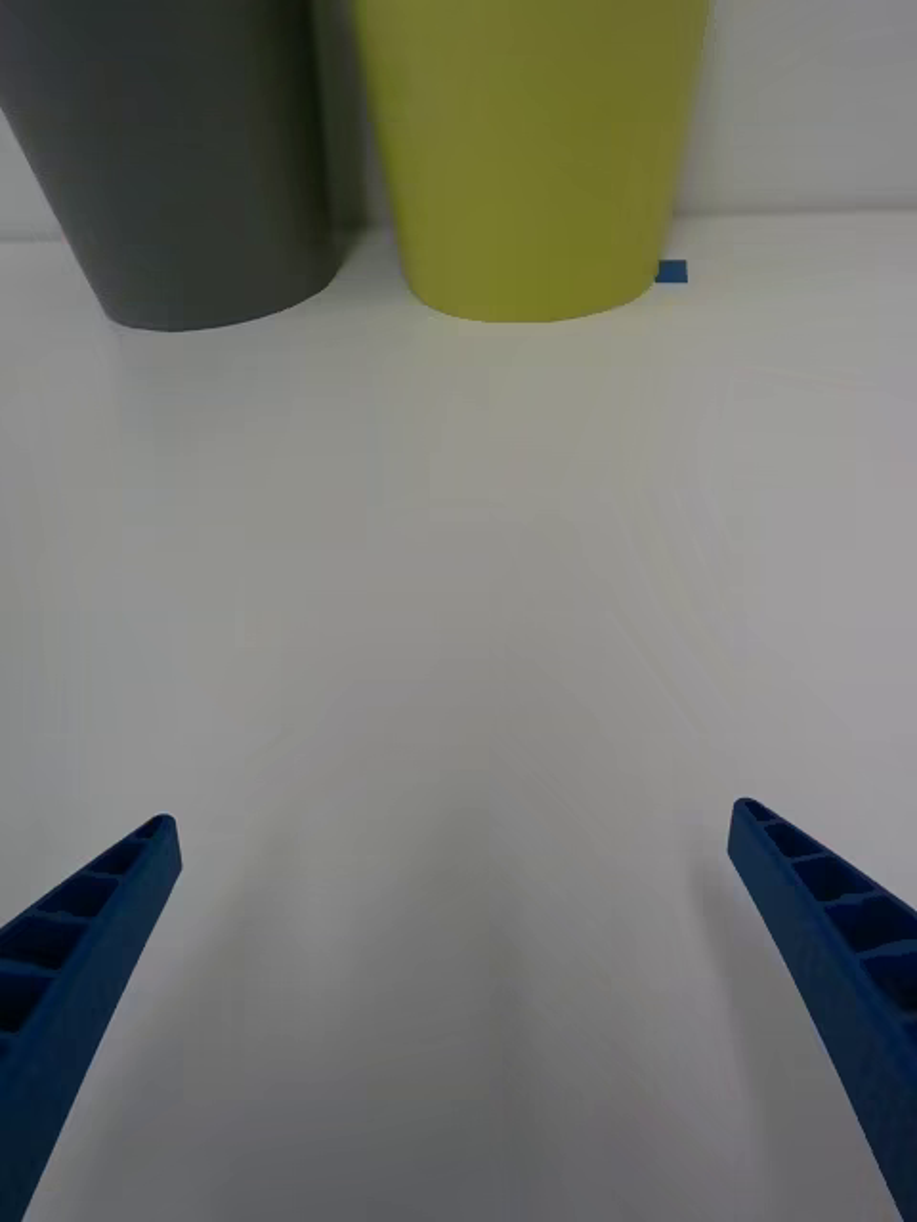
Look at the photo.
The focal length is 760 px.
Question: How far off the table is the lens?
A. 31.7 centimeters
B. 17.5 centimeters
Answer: B. 17.5 centimeters

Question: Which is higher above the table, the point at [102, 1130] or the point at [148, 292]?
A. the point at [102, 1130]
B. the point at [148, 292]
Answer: B. the point at [148, 292]

